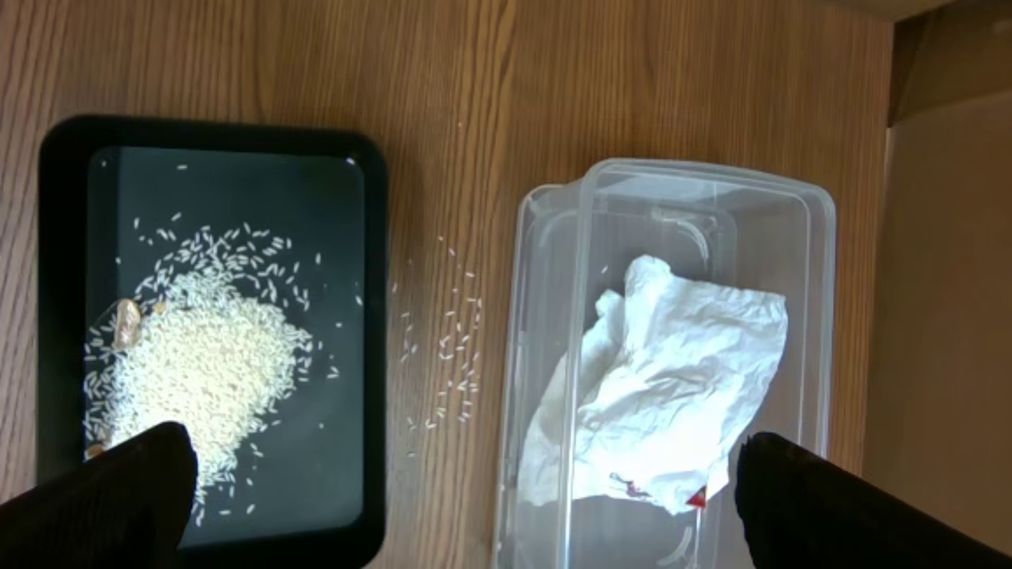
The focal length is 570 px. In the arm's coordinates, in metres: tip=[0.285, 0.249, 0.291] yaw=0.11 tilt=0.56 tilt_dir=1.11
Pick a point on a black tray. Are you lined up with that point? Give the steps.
Black tray: pixel (286, 181)
Where the gripper would land: (324, 309)
Offset right in the image ≈ -0.025 m
Offset up in the image ≈ 0.084 m
Image right, in the arm's axes = (cos(yaw), sin(yaw)) = (cos(0.11), sin(0.11)) = (0.994, 0.110)
Image up, in the arm's axes = (-sin(yaw), cos(yaw)) = (-0.110, 0.994)
Move = offset right × image right + offset up × image up = -0.025 × (0.994, 0.110) + 0.084 × (-0.110, 0.994) = (-0.034, 0.081) m
Goal = tip + move = (0.285, 0.249) + (-0.034, 0.081) = (0.251, 0.330) m
Distance to move = √((-0.034)² + 0.081²) = 0.088 m
Lined up (within 0.02 m)? 0.088 ≥ 0.02, so no
